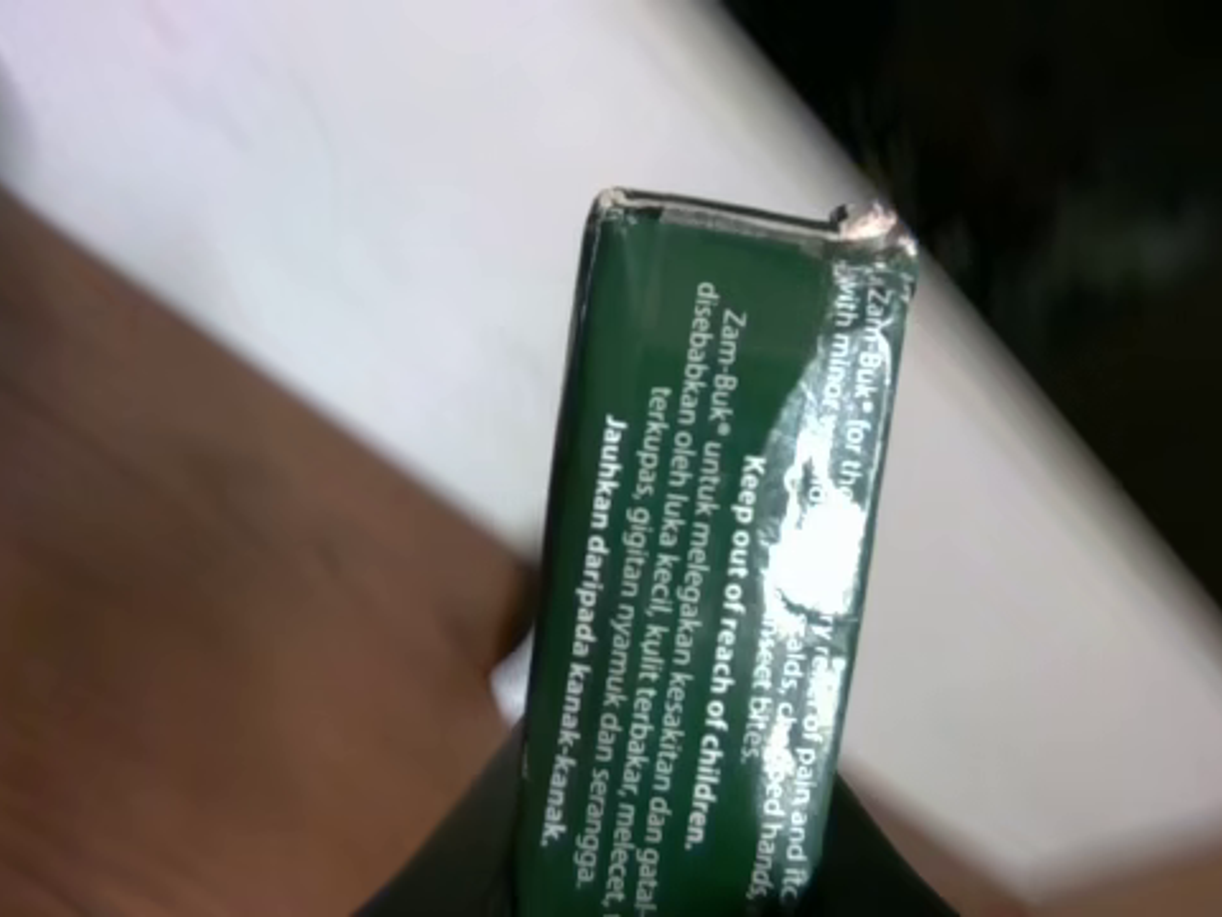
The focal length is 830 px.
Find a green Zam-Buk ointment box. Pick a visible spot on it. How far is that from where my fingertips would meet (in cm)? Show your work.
Where the fingertips would meet: at (633, 752), depth ≈ 9.5 cm
Green Zam-Buk ointment box: at (739, 327), depth ≈ 6.7 cm
Forward = object depth - fingertip depth = 6.7 - 9.5 = -2.8 cm
Right of the fingertips ≈ 0.9 cm
Down from the fingertips ≈ -4.4 cm
Distance = sqrt(forward^2 + right^2 + down^2) = sqrt((-2.8)^2 + 0.9^2 + (-4.4)^2) = 5.3 cm
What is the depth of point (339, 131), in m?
0.482
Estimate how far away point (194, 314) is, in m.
0.554
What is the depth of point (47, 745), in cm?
37.7
